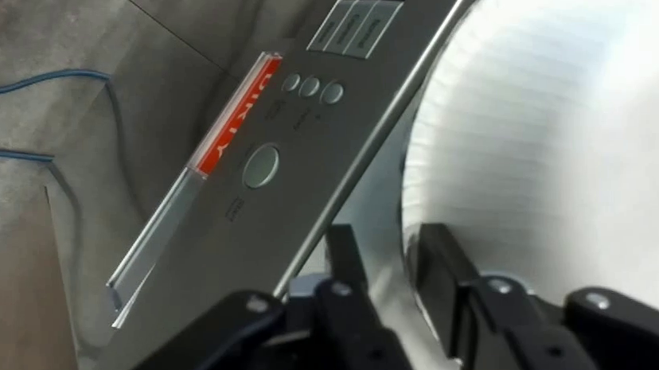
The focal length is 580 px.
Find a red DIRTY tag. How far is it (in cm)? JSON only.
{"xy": [236, 117], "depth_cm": 31.4}
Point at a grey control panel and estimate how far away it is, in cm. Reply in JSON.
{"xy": [314, 136], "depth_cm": 24.2}
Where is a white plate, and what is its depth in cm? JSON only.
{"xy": [584, 136], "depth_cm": 15.6}
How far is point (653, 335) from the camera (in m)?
0.11
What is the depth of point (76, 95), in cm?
93.4
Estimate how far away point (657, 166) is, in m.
0.16
